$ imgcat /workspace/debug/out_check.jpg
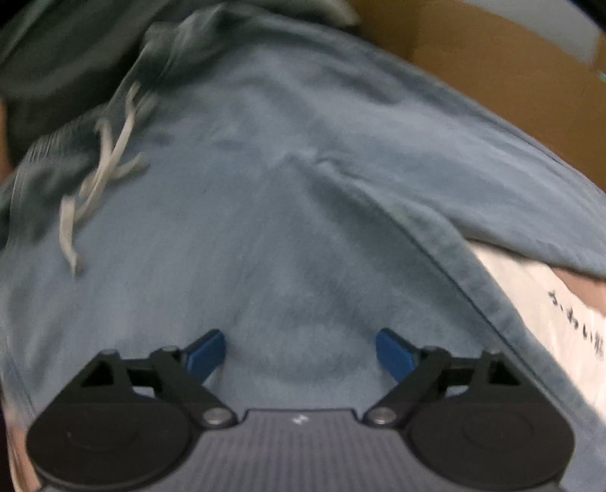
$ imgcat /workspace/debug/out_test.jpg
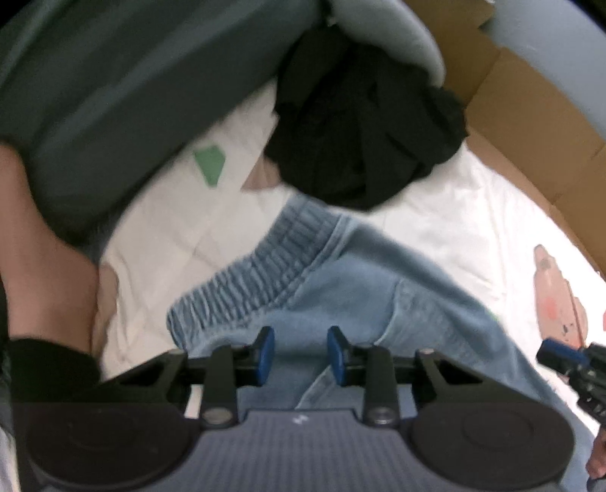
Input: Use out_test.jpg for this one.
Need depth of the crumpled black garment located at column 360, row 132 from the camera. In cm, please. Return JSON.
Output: {"answer_cm": 28.9}
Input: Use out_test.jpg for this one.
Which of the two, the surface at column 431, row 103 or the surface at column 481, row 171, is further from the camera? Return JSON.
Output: {"answer": "surface at column 481, row 171"}
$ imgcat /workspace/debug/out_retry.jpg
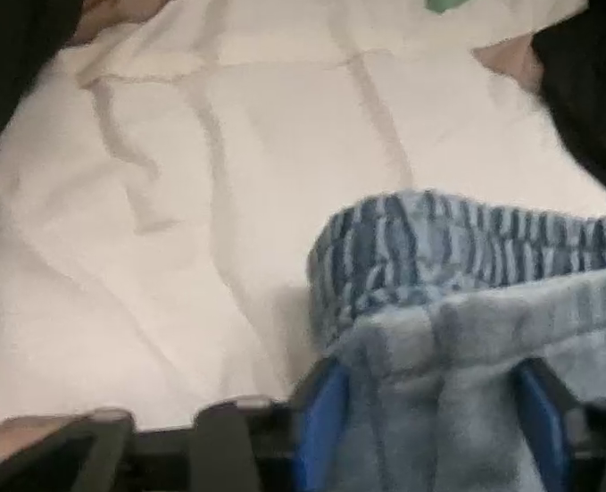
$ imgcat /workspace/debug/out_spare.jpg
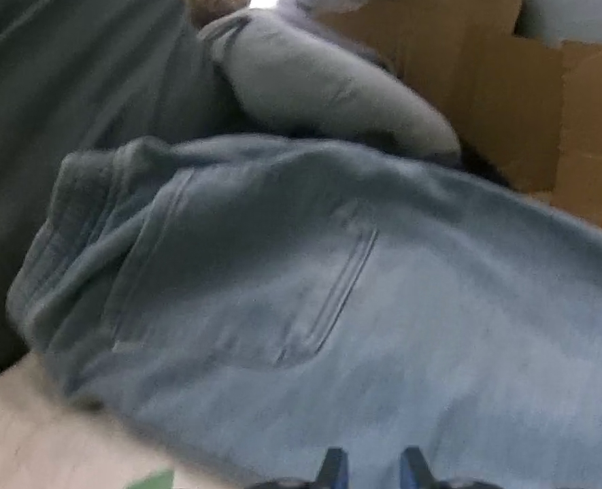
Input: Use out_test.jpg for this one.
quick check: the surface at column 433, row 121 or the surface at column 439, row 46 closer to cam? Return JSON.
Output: {"answer": "surface at column 433, row 121"}
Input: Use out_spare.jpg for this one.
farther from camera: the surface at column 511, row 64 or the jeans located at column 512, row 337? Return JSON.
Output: {"answer": "surface at column 511, row 64"}
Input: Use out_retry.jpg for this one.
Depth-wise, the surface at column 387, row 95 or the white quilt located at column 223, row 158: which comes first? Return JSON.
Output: {"answer": "white quilt located at column 223, row 158"}
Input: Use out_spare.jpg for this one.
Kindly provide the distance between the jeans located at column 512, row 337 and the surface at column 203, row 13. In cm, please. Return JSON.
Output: {"answer_cm": 45.4}
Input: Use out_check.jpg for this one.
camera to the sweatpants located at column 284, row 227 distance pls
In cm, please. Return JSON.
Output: {"answer_cm": 19.0}
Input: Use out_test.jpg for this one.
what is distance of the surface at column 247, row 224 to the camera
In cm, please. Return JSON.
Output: {"answer_cm": 29.8}
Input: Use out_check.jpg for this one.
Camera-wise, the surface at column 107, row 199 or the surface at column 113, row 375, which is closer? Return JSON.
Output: {"answer": "surface at column 113, row 375"}
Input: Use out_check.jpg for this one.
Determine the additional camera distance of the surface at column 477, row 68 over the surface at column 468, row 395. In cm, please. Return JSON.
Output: {"answer_cm": 30.8}
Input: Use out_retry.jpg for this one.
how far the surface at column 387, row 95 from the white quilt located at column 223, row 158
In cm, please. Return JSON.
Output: {"answer_cm": 10.3}
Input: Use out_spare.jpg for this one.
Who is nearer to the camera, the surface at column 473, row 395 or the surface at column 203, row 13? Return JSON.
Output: {"answer": "surface at column 473, row 395"}
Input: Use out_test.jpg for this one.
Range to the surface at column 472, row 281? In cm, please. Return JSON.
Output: {"answer_cm": 29.1}
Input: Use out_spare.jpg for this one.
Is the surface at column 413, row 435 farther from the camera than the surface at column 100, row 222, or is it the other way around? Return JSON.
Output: {"answer": "surface at column 100, row 222"}
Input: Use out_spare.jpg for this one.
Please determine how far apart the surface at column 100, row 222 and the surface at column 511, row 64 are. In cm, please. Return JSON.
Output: {"answer_cm": 45.4}
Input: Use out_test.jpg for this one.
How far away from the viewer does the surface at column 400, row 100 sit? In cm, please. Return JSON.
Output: {"answer_cm": 28.4}
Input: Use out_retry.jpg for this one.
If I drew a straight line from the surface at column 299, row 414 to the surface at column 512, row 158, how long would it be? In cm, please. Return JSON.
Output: {"answer_cm": 28.3}
